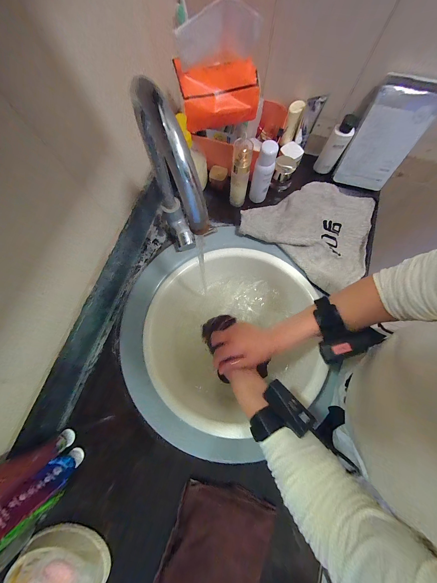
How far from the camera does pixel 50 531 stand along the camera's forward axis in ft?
1.14

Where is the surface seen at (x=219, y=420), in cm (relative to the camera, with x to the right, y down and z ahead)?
(0.2, 23.7, 36.8)

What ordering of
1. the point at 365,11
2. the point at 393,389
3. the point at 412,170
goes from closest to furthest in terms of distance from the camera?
1. the point at 393,389
2. the point at 365,11
3. the point at 412,170

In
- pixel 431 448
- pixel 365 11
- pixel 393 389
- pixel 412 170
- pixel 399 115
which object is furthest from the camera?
pixel 412 170

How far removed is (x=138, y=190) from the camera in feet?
1.40

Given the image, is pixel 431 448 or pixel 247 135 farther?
pixel 247 135

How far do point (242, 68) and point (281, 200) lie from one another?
0.26 metres

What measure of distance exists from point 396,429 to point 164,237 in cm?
52.6

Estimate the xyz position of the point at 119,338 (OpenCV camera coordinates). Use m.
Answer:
(-0.220, 0.105, 0.443)

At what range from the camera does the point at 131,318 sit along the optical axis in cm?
45.4

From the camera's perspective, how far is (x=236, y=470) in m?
0.39

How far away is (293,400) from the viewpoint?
0.28 m

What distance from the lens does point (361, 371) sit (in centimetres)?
32.5

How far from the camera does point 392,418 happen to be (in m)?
0.23

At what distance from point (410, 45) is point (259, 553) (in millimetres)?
980

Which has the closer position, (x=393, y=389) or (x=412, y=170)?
(x=393, y=389)

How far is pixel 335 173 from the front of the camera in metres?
0.53

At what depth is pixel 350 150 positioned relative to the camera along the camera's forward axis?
0.48 metres

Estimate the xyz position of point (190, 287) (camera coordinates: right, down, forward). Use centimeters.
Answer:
(-7.3, -1.0, 51.5)

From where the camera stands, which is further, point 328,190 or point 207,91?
point 328,190

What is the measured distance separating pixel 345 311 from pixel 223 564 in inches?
19.21

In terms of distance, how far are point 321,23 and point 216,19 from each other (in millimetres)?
177

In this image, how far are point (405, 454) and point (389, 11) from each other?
23.95 inches
